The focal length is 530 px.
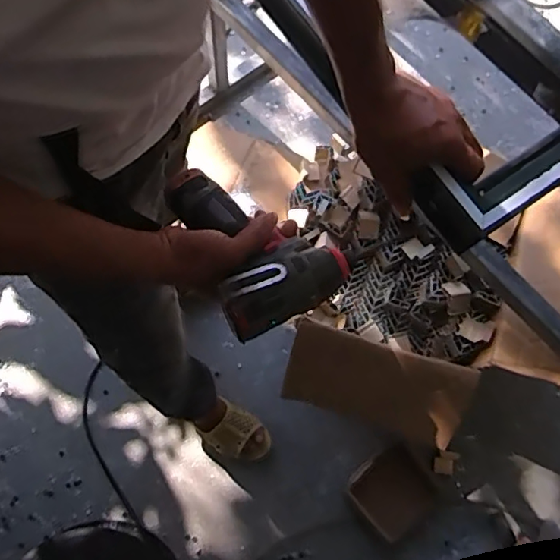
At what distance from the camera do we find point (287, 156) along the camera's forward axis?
4.328 feet

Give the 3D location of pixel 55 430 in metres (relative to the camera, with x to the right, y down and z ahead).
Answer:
(-0.471, 0.315, 1.116)

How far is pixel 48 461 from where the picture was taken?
1.093 m

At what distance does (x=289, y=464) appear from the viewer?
1132 millimetres

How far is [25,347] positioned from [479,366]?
3.090ft

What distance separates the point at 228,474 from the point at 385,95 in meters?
0.909

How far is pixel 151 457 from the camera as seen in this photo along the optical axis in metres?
1.124

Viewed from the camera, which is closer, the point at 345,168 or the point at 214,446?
the point at 214,446

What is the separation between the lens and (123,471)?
3.637ft

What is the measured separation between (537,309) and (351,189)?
0.522 meters

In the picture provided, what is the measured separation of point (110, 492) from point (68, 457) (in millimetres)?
112

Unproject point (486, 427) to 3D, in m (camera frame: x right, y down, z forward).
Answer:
(0.451, 0.322, 1.166)

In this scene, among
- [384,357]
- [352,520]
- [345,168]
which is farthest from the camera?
[345,168]

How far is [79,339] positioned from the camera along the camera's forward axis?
1180mm

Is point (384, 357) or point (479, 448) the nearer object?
point (384, 357)

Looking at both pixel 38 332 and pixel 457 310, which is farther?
pixel 38 332

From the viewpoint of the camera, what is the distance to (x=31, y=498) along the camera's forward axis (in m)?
1.081

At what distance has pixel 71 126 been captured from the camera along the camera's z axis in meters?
0.413

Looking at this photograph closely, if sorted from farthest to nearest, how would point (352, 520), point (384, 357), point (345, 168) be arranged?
point (345, 168) > point (352, 520) > point (384, 357)

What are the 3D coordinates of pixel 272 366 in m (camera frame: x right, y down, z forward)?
(-0.016, 0.190, 1.179)

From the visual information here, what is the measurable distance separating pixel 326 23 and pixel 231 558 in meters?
1.011

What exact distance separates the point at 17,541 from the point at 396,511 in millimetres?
757

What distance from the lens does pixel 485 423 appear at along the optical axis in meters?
1.168
